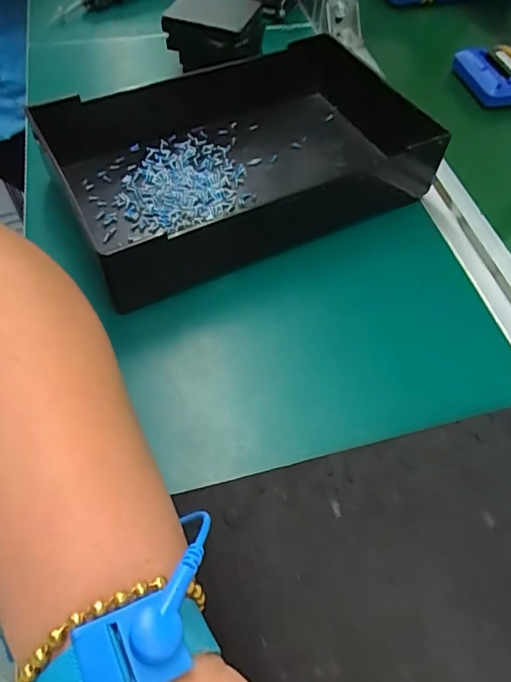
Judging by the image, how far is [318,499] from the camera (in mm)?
253

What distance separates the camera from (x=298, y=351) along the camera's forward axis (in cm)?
31.9

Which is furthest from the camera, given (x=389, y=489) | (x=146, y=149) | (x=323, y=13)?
(x=323, y=13)

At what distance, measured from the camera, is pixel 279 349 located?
320 millimetres

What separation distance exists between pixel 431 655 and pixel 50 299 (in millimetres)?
229

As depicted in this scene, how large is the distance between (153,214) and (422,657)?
12.14 inches

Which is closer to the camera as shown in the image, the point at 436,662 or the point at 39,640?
the point at 39,640

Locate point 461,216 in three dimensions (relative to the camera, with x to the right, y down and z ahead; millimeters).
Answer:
(165, -99, 408)

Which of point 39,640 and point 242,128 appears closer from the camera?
point 39,640

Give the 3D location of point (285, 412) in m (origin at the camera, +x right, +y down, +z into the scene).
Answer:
(0.018, 0.041, 0.294)

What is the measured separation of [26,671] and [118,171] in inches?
12.86

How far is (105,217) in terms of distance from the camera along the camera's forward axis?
0.36 m

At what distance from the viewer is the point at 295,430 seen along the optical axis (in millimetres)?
288

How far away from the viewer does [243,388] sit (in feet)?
0.99

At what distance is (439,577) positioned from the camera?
23.5 cm

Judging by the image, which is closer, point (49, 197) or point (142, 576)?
point (142, 576)

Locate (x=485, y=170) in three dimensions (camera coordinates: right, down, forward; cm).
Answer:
(25.5, -18.9, 56.5)

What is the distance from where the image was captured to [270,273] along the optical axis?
34.7 cm

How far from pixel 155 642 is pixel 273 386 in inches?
6.49

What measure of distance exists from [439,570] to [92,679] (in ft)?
0.52

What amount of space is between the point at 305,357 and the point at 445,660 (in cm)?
16.8

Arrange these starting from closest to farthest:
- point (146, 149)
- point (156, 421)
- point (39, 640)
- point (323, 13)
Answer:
point (39, 640), point (156, 421), point (146, 149), point (323, 13)

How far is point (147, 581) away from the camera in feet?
0.58
